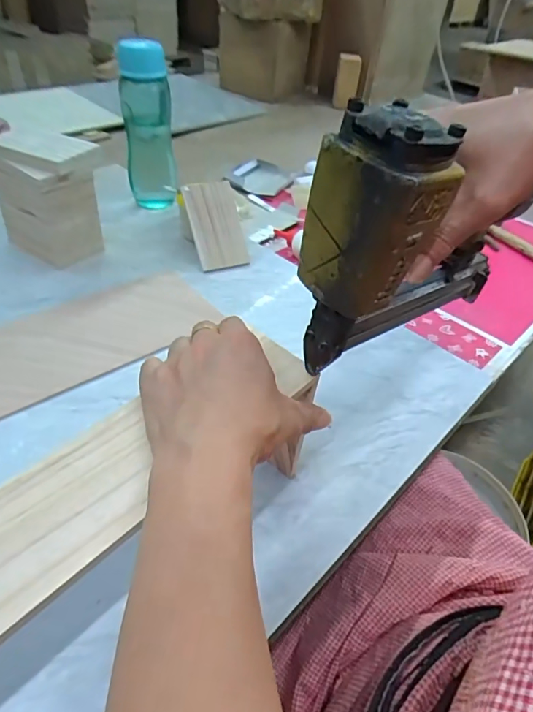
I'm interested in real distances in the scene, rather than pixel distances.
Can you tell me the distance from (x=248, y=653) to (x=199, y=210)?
586mm

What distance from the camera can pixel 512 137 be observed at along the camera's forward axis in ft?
0.832

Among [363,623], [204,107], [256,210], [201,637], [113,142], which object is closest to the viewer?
[201,637]

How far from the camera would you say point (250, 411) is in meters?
0.256

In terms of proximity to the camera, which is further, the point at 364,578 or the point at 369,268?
the point at 364,578

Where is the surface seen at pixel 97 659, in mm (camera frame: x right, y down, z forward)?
(-113, 203, 305)

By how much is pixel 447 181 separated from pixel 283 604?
0.308 metres

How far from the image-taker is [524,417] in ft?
4.797

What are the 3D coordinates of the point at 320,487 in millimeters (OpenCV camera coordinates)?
(49, 119, 414)

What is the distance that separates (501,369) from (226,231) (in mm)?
418

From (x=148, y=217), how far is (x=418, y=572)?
65.4 cm

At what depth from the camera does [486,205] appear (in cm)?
25.7

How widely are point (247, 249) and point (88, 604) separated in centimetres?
51.9

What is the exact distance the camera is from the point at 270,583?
35.4 cm

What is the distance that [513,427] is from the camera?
1.408 metres

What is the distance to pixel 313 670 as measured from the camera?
1.427 ft

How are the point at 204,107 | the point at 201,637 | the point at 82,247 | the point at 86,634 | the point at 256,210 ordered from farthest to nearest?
the point at 204,107, the point at 256,210, the point at 82,247, the point at 86,634, the point at 201,637

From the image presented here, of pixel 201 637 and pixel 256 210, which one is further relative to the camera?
pixel 256 210

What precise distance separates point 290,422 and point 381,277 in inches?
3.95

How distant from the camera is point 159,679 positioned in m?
0.155

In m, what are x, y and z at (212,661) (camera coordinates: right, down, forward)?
(-0.019, 0.108, 0.161)

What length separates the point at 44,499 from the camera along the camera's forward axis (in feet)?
0.834

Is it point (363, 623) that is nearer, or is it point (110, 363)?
point (363, 623)
